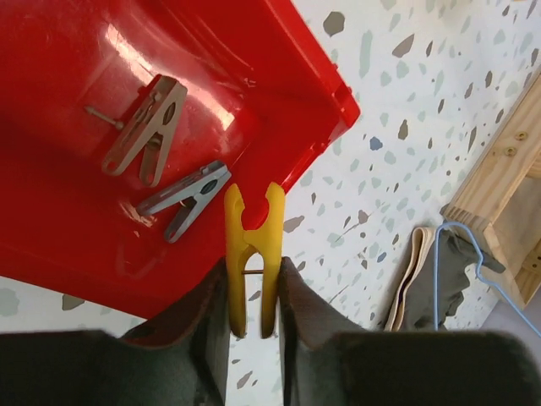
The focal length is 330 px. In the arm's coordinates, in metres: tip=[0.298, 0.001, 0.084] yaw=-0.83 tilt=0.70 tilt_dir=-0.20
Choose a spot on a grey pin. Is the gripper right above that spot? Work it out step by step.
Grey pin: at (187, 196)
Where the gripper would land: (202, 209)
Gap right in the image ≈ -0.008 m
Gap up in the image ≈ 0.010 m
Image right, in the arm's axes = (cos(yaw), sin(yaw)) = (cos(-0.83), sin(-0.83)) = (0.675, -0.738)
Image up, in the arm's axes = (-sin(yaw), cos(yaw)) = (0.738, 0.675)
Move = gap right × image right + gap up × image up = -0.008 × (0.675, -0.738) + 0.010 × (0.738, 0.675) = (0.002, 0.013) m
Target = tip + move = (0.298, 0.001) + (0.002, 0.013) = (0.300, 0.014) m
Distance to move = √(0.002² + 0.013²) = 0.013 m
Lined up (within 0.02 m)? 0.013 < 0.02, so yes
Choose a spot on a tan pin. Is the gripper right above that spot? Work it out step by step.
Tan pin: at (144, 128)
Where the gripper would land: (202, 209)
Gap right in the image ≈ -0.026 m
Gap up in the image ≈ 0.051 m
Image right, in the arm's axes = (cos(yaw), sin(yaw)) = (cos(-0.83), sin(-0.83)) = (0.675, -0.738)
Image up, in the arm's axes = (-sin(yaw), cos(yaw)) = (0.738, 0.675)
Move = gap right × image right + gap up × image up = -0.026 × (0.675, -0.738) + 0.051 × (0.738, 0.675) = (0.020, 0.054) m
Target = tip + move = (0.298, 0.001) + (0.020, 0.054) = (0.318, 0.055) m
Distance to move = √(0.020² + 0.054²) = 0.058 m
Lined up (within 0.02 m)? 0.058 ≥ 0.02, so no
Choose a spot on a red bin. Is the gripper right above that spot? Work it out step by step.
Red bin: at (84, 212)
Where the gripper would land: (202, 209)
Gap right in the image ≈ -0.059 m
Gap up in the image ≈ 0.013 m
Image right, in the arm's axes = (cos(yaw), sin(yaw)) = (cos(-0.83), sin(-0.83)) = (0.675, -0.738)
Image up, in the arm's axes = (-sin(yaw), cos(yaw)) = (0.738, 0.675)
Move = gap right × image right + gap up × image up = -0.059 × (0.675, -0.738) + 0.013 × (0.738, 0.675) = (-0.030, 0.052) m
Target = tip + move = (0.298, 0.001) + (-0.030, 0.052) = (0.268, 0.053) m
Distance to move = √((-0.030)² + 0.052²) = 0.060 m
Lined up (within 0.02 m)? 0.060 ≥ 0.02, so no
